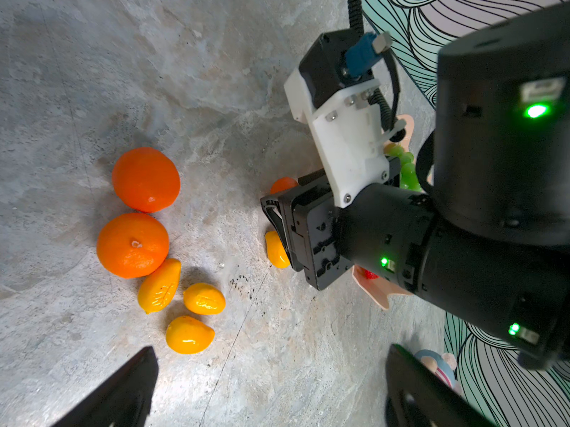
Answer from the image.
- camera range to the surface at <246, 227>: 24.4 cm
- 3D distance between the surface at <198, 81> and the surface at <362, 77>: 14.8 cm
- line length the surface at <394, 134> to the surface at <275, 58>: 19.6 cm
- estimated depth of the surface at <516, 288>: 10.1 cm
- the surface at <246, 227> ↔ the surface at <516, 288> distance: 19.5 cm
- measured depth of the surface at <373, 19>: 47.1 cm
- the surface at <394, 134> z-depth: 14.8 cm
